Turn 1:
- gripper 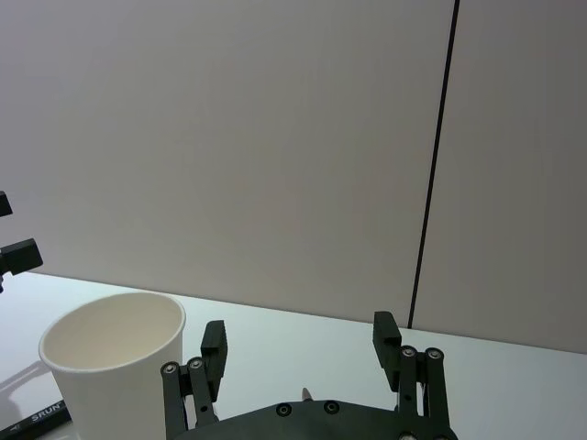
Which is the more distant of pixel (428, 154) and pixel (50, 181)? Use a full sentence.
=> Between pixel (428, 154) and pixel (50, 181), the greater distance from the camera belongs to pixel (50, 181).
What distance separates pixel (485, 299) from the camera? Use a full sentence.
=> The depth at pixel (485, 299) is 39.1 centimeters.
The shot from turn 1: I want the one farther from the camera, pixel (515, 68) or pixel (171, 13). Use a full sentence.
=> Of pixel (515, 68) and pixel (171, 13), the camera is farther from pixel (171, 13).
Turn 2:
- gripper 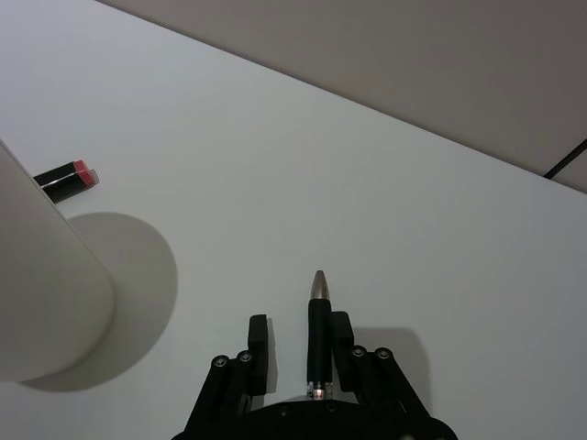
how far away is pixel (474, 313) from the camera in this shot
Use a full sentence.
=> The z-distance from the camera to pixel (474, 313) is 19.6 centimeters.
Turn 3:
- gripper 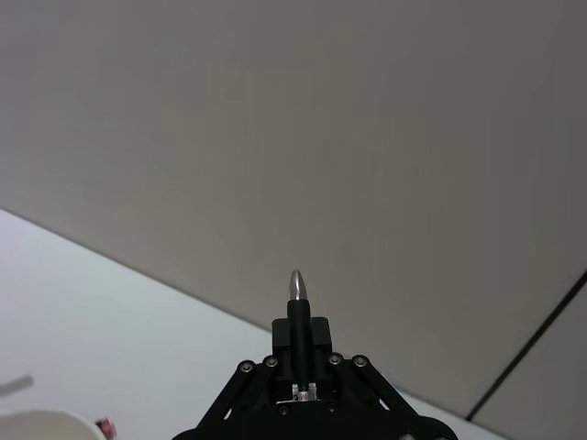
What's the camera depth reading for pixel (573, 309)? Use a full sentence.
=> Pixel (573, 309) has a depth from the camera of 21.3 centimeters.
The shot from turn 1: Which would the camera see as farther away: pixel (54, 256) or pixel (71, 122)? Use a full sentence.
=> Comparing pixel (54, 256) with pixel (71, 122), the object at greater depth is pixel (54, 256).
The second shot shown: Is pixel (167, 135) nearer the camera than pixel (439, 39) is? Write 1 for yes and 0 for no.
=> 0
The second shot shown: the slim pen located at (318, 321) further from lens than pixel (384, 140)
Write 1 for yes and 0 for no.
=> 0
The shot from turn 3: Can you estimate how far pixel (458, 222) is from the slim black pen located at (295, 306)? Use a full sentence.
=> The direct distance between the slim black pen located at (295, 306) and pixel (458, 222) works out to 12.2 centimeters.
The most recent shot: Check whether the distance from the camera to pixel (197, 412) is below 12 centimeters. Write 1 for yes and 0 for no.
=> 0
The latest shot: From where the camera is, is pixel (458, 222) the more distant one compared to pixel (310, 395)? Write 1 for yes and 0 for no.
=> 1
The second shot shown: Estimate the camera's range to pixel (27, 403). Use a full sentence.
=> The range from the camera to pixel (27, 403) is 17.7 centimeters.
